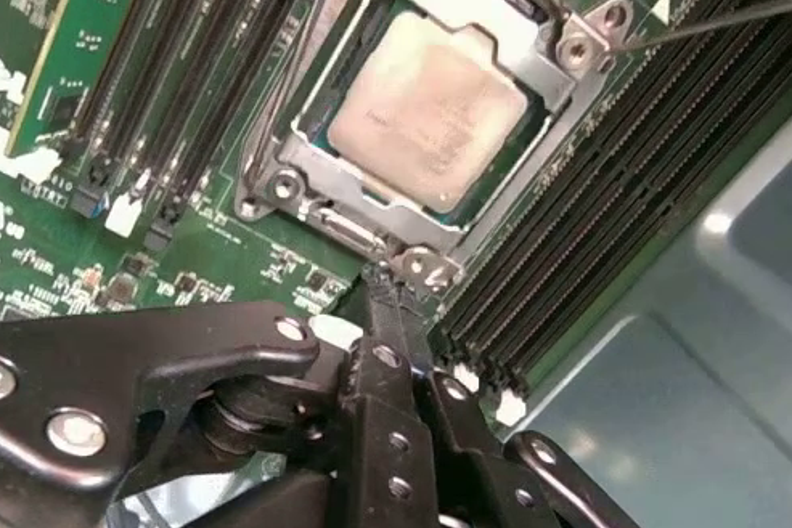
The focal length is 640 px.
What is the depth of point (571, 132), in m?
0.18
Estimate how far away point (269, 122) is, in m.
0.17
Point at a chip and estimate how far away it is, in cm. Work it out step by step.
Location: (428, 113)
Endpoints: (376, 190), (481, 34)
Span in the image = √((481 − 376)² + (190 − 34)²) = 188 px
Actual span ≈ 4.7 cm
Depth = focal length × actual span ÷ span in the image = 640 × 4.7 ÷ 188 = 16.0 cm
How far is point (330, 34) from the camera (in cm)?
16.1
